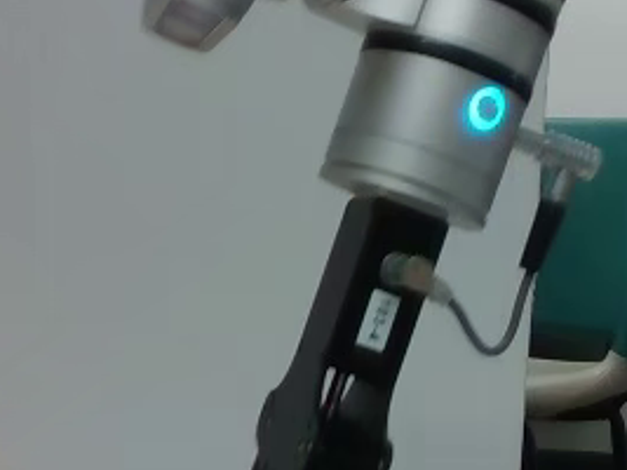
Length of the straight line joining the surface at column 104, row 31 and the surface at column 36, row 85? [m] 0.05 meters
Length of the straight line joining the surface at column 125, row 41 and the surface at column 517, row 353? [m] 0.29 meters
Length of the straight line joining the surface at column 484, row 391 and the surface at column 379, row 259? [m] 0.35 meters
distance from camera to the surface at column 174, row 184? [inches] 33 inches
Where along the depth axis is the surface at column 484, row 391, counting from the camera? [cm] 83 centimeters
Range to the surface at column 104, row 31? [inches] 33 inches
